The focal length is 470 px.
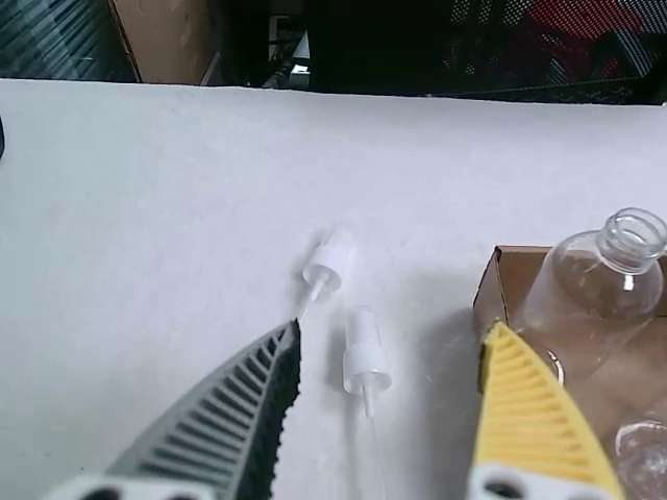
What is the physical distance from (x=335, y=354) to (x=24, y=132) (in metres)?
0.291

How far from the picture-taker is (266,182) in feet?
1.075

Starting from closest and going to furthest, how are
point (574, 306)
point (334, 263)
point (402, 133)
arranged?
point (574, 306) → point (334, 263) → point (402, 133)

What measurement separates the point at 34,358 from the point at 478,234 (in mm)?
263

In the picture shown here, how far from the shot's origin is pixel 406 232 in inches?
11.85

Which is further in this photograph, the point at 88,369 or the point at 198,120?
the point at 198,120

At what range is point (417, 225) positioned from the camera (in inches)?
12.03

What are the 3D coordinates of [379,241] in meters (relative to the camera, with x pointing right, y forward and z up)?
(0.035, 0.296, 0.003)

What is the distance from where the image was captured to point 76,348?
9.73 inches

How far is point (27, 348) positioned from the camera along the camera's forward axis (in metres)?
0.247

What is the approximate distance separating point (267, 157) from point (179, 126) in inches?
3.02

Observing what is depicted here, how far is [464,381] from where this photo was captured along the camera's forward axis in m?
0.243

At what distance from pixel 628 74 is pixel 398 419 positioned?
1.984ft

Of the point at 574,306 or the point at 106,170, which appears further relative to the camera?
the point at 106,170

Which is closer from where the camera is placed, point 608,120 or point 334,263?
point 334,263

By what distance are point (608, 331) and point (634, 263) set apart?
1.29 inches

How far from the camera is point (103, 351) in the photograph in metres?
0.246

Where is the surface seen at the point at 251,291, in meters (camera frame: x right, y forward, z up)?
(-0.042, 0.270, -0.025)

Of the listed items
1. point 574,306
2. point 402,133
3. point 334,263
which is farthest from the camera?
point 402,133

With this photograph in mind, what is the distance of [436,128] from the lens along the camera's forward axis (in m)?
0.375

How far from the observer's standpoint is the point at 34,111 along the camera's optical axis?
371 millimetres

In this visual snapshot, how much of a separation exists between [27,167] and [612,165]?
423 millimetres

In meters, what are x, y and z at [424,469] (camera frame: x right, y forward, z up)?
(0.046, 0.217, -0.102)
